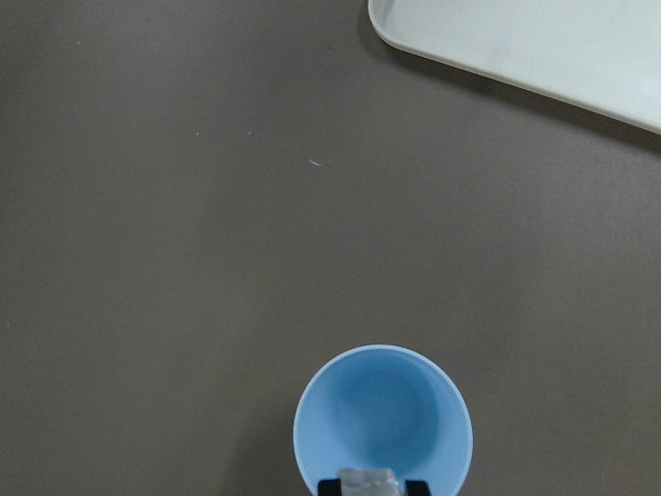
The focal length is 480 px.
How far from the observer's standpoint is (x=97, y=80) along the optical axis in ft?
1.156

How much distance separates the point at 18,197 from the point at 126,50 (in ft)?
0.437

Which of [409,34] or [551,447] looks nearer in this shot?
[551,447]

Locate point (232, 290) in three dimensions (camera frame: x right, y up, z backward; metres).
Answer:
(-0.064, -0.029, -0.309)

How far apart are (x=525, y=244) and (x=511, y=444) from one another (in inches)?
4.65

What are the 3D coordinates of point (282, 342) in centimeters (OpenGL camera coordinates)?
(-3.1, -6.0, -29.9)

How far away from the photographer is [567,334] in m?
0.282

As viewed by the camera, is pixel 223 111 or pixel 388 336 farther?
pixel 223 111

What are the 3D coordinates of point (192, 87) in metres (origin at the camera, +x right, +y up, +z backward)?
(-0.100, 0.114, -0.343)

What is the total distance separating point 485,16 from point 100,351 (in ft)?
1.124

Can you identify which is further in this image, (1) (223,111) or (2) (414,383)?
(1) (223,111)

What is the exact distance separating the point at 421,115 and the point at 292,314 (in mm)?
157

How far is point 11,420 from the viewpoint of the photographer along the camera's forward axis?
1.008 feet

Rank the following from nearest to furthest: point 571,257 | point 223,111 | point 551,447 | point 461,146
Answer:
1. point 551,447
2. point 571,257
3. point 461,146
4. point 223,111

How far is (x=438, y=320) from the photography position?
29.2cm

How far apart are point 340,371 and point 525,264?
133 millimetres

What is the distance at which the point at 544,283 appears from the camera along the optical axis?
0.949ft

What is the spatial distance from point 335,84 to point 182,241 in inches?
5.91

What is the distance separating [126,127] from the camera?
342 mm

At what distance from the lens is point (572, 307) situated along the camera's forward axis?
28.5cm

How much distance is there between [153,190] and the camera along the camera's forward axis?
12.98 inches

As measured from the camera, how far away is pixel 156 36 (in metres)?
0.355

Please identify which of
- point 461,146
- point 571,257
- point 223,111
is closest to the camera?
point 571,257
